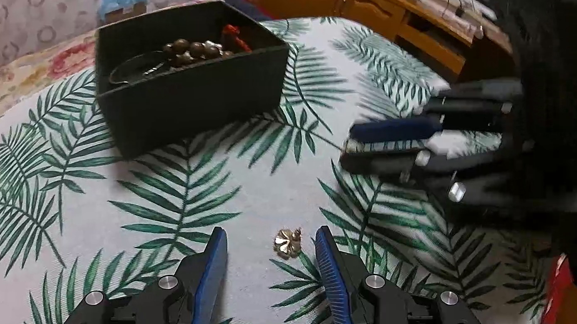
Input: From this photo, how wide is the small gold flower charm (mm)? Use a full sentence.
Output: The real-world width of the small gold flower charm is close to 15 millimetres.
Input: Taking depth into account, what's the distance between the black jewelry box at pixel (173, 104) and the small gold flower charm at pixel (287, 242) (mm)? Use a full sentence.
Output: The vector from the black jewelry box at pixel (173, 104) to the small gold flower charm at pixel (287, 242) has a length of 105 millimetres.
